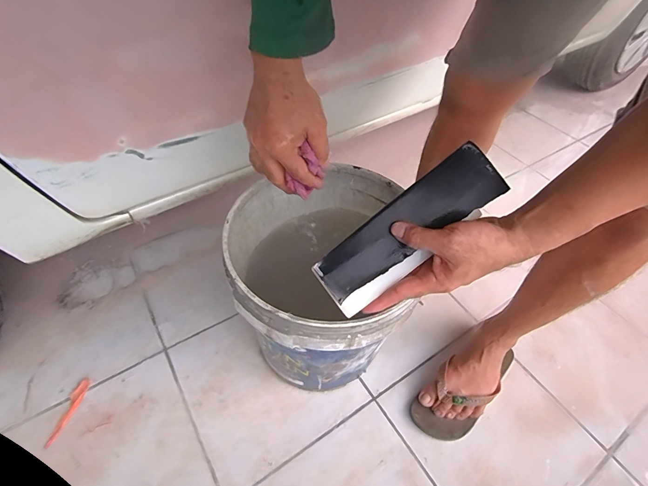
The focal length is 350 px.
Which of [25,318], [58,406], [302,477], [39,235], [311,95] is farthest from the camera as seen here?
[25,318]

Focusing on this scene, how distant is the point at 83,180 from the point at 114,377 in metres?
0.418

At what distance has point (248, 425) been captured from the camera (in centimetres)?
64.6

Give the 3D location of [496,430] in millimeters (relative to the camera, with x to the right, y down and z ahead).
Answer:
(326, 353, 653)

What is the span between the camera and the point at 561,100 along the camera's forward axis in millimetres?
1458

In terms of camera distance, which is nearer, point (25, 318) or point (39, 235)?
point (39, 235)

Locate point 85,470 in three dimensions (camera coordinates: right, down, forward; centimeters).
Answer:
(-40.5, 38.5, 58.7)

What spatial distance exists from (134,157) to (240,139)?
0.544 ft

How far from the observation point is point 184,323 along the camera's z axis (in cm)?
77.3

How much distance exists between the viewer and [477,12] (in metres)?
0.495

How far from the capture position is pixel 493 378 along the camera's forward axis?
0.666 m

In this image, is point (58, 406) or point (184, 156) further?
point (58, 406)

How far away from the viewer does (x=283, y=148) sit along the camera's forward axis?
38.9cm

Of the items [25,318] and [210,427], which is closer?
[210,427]

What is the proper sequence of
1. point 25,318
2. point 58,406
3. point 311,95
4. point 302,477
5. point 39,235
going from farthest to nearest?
point 25,318
point 58,406
point 302,477
point 39,235
point 311,95

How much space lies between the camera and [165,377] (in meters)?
0.698

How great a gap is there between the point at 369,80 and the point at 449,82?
161 mm

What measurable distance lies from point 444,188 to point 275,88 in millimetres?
217

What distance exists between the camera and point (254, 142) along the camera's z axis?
409mm

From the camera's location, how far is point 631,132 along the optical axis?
0.301m

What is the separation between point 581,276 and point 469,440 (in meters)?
0.362

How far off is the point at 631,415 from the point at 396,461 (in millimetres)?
492

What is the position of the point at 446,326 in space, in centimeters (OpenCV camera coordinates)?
(27.9, 19.0, 78.6)
